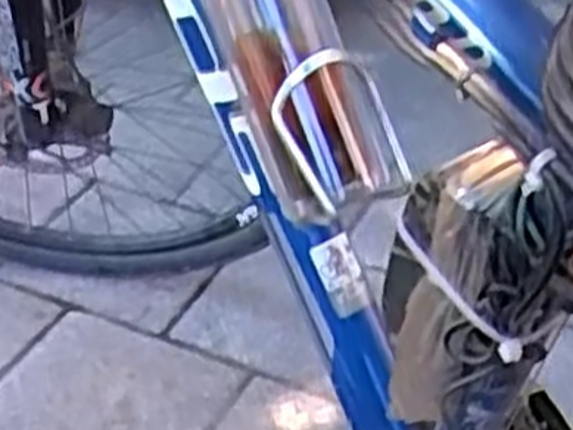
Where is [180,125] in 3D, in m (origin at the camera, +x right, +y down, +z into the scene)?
(-0.118, -0.099, 1.190)

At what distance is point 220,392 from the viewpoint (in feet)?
3.973

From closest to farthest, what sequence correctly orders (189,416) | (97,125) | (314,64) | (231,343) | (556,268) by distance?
(556,268) < (314,64) < (97,125) < (189,416) < (231,343)

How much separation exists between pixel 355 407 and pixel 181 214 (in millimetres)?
802

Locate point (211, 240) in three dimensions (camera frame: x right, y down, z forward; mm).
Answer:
(-90, 31, 1279)

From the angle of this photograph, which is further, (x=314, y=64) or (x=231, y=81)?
(x=231, y=81)

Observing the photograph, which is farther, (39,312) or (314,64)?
(39,312)

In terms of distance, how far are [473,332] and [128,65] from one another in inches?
25.77

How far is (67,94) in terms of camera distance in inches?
40.51

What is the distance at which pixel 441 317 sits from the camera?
538mm

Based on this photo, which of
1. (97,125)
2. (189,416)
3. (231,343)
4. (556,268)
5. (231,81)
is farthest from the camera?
(231,343)

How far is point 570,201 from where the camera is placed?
43.6 centimetres

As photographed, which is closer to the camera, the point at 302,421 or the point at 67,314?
the point at 302,421

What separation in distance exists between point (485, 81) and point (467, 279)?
4.01 inches

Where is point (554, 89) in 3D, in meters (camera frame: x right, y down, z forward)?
(0.101, -0.047, 0.403)

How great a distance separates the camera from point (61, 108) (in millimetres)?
1038

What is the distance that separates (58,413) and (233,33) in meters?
0.633

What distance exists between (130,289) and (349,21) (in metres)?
0.683

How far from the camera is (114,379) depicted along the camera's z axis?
120.5 cm

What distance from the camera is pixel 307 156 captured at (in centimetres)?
65.2

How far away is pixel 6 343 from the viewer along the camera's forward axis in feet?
4.112

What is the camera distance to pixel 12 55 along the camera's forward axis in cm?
96.8

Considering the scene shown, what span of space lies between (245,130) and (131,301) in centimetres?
69.4
